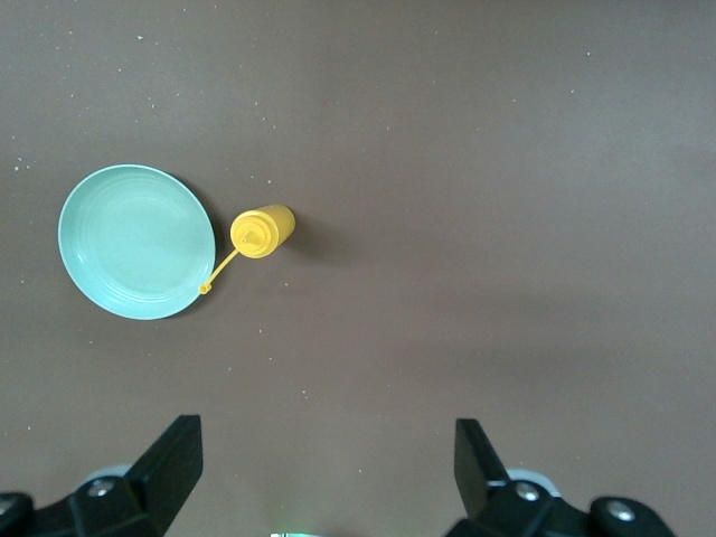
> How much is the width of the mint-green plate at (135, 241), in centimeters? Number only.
19.5
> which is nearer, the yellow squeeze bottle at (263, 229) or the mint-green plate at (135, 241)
yellow squeeze bottle
